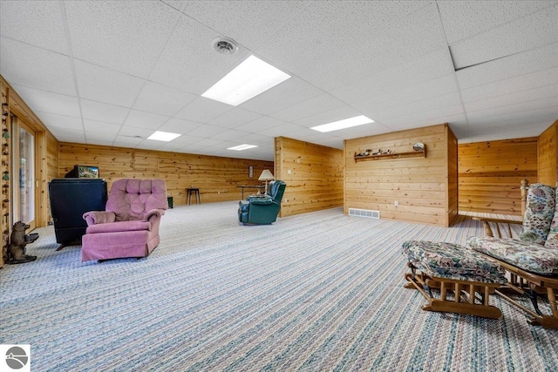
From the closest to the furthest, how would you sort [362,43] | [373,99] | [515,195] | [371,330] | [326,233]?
[371,330], [362,43], [373,99], [326,233], [515,195]

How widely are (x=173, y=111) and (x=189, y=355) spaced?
360cm

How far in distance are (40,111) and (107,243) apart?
3.07 metres

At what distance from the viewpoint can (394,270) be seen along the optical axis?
2252mm

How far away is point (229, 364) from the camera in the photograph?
1.12 metres

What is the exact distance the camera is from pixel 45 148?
181 inches

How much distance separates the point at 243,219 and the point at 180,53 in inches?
129

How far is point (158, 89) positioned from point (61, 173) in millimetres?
6496

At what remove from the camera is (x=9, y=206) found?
259cm

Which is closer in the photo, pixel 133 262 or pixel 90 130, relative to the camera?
pixel 133 262

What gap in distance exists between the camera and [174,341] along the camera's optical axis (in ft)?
4.22

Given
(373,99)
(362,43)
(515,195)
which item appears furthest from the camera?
(515,195)

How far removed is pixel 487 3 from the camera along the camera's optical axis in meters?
1.45

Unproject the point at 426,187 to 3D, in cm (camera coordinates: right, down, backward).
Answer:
(323, 4, -468)

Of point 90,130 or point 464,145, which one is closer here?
point 90,130

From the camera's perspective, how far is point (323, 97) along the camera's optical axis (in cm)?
306

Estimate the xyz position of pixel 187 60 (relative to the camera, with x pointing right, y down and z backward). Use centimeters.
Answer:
(-91, -125, -213)

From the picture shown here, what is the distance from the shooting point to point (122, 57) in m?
2.06

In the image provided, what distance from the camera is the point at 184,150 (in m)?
8.23

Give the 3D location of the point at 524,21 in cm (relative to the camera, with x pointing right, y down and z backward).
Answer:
(183, -123, -160)

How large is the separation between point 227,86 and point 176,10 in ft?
4.11

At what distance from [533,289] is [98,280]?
11.9 ft

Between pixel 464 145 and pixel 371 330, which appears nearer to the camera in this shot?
pixel 371 330
